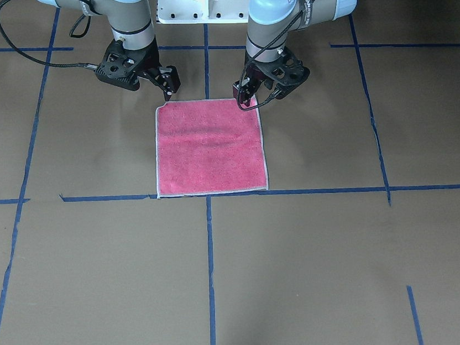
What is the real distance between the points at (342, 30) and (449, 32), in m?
0.301
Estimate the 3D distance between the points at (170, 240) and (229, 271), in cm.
13.8
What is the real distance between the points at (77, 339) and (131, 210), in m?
0.256
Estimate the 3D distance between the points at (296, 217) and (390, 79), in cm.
44.7
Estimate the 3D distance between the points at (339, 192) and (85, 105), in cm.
62.7
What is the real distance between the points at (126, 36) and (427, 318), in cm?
78.5
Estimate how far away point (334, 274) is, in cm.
77.8
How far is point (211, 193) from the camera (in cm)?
83.3
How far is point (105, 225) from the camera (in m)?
0.799
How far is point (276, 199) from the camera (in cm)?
83.8
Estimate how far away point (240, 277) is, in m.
0.761
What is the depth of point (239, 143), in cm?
88.0
